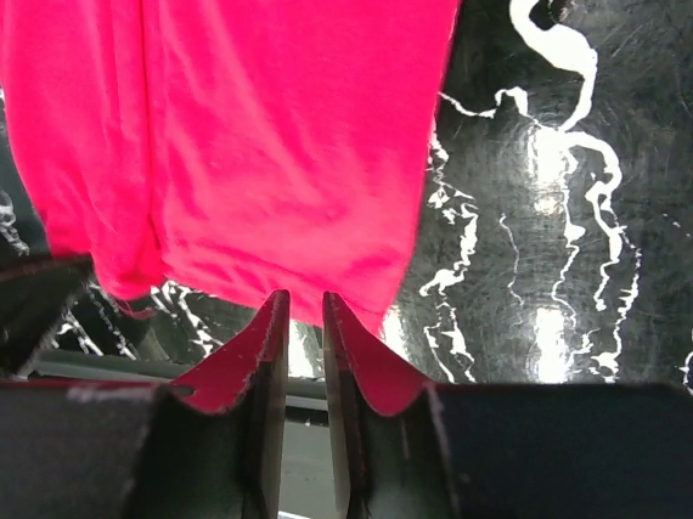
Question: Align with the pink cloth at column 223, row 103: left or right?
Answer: left

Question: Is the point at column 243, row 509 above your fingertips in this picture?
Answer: no

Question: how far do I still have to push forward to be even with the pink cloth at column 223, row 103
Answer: 9.7 cm

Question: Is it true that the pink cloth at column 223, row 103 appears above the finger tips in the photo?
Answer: yes

